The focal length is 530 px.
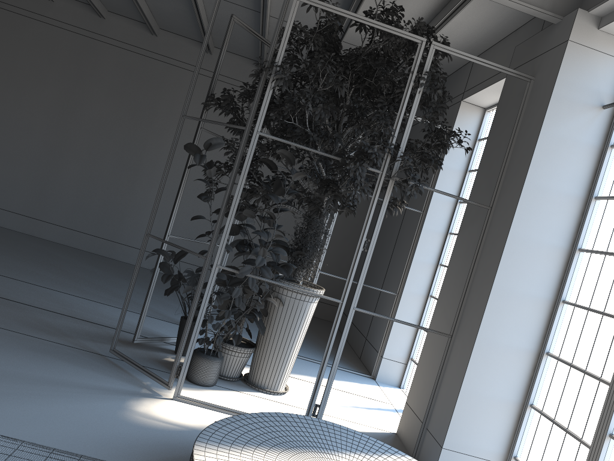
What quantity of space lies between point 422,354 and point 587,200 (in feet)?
6.58

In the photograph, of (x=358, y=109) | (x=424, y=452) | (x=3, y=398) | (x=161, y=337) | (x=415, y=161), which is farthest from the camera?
(x=161, y=337)

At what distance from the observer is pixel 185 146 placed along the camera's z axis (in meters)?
4.28

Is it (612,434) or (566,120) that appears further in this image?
(566,120)

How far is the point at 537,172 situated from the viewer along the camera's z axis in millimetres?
4116

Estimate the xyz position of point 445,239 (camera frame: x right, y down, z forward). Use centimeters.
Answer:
(179, 11, 685)

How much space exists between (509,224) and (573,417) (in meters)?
1.44

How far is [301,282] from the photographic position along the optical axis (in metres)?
5.28

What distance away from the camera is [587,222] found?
4111 mm

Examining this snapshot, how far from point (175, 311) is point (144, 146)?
388cm

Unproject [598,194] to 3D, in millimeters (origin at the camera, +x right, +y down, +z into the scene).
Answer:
(2249, -276, 4108)

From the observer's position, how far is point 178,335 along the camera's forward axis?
214 inches

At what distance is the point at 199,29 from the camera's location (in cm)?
914

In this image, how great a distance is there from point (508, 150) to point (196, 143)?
2.88 m

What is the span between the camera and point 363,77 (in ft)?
15.6

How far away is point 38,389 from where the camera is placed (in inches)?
147

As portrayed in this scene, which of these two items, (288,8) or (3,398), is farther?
(288,8)

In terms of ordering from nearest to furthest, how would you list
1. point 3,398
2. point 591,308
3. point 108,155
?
1. point 3,398
2. point 591,308
3. point 108,155

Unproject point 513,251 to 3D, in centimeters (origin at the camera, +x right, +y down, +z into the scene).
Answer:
(160, 16, 412)

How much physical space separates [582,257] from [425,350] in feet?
5.44

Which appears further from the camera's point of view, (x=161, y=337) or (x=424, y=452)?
(x=161, y=337)

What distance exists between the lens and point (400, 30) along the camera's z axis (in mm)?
4338

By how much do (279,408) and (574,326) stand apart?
2.56 m
